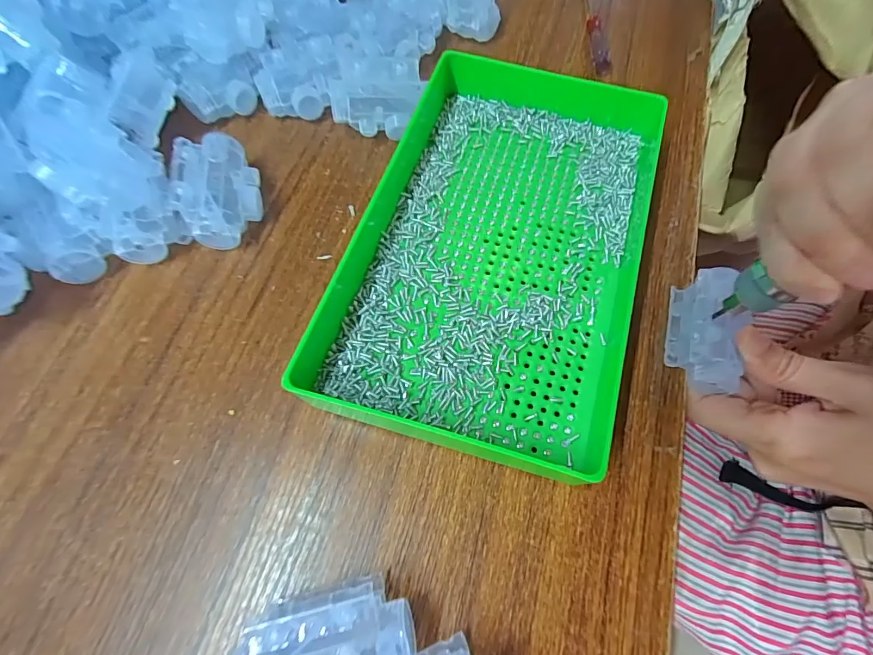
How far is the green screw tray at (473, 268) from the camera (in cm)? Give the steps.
Opposite edges: (517, 63), (435, 445)
Actual span: about 23.0 cm
Span in the image = sqrt((517 - 435)^2 + (445 - 63)^2) = 391 px
Focal length: about 420 px
Distance = focal length * actual span / span in the image = 420 * 23.0 / 391 = 24.7 cm
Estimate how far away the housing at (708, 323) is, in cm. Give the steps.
Opposite edges: (715, 267), (701, 394)
Actual span: about 7.0 cm
Span in the image = sqrt((715 - 701)^2 + (394 - 267)^2) = 128 px
Distance = focal length * actual span / span in the image = 420 * 7.0 / 128 = 23.0 cm
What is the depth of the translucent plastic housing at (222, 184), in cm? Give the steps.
Opposite edges: (216, 132), (216, 249)
Actual span: about 7.1 cm
Span in the image = 249 - 132 = 117 px
Distance = focal length * actual span / span in the image = 420 * 7.1 / 117 = 25.5 cm
